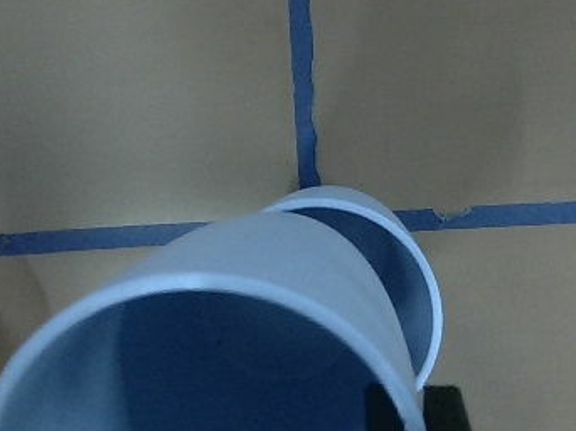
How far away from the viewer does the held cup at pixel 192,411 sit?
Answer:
About 0.216 m
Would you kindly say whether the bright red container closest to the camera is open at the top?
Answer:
It's open, but light blue, not red.
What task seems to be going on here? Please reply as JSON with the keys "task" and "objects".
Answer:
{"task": "moving one cup near another, possibly to stack them", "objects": ["cup", "cup"]}
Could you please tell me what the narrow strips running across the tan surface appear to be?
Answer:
Blue tape
